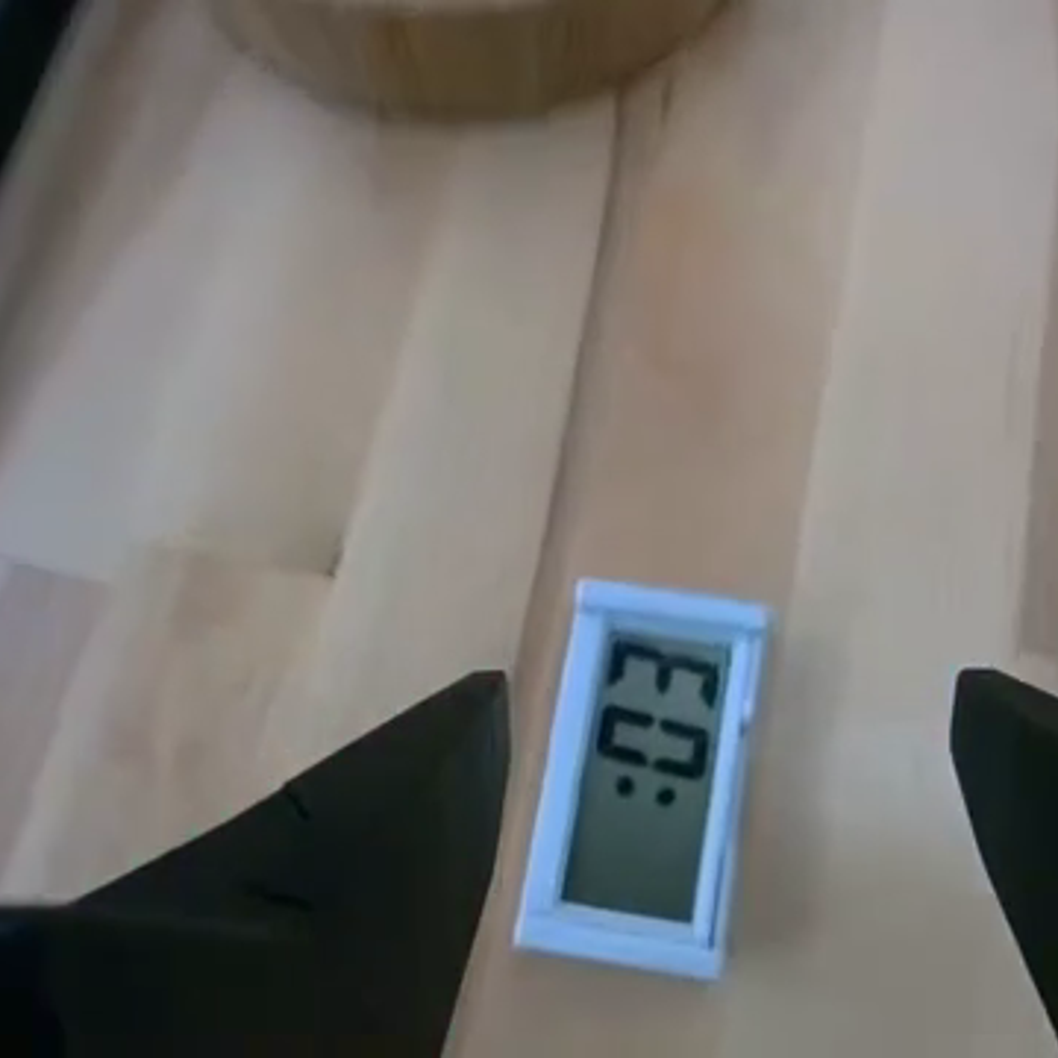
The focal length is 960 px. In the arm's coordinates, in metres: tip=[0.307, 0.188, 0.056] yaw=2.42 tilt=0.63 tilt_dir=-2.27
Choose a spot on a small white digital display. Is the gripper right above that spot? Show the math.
Small white digital display: pixel (645, 771)
Spot straight below the gripper: (717, 739)
Offset right in the picture ≈ -0.012 m
Offset up in the picture ≈ -0.006 m
Picture right, in the arm's axes = (cos(yaw), sin(yaw)) = (cos(2.42), sin(2.42)) = (-0.751, 0.661)
Picture up, in the arm's axes = (-sin(yaw), cos(yaw)) = (-0.661, -0.751)
Move = offset right × picture right + offset up × picture up = -0.012 × (-0.751, 0.661) + (-0.006) × (-0.661, -0.751) = (0.013, -0.003) m
Goal = tip + move = (0.307, 0.188) + (0.013, -0.003) = (0.320, 0.185) m
Length of the move = √(0.013² + (-0.003)²) = 0.013 m
Lined up (within 0.02 m)? 0.013 < 0.02, so yes
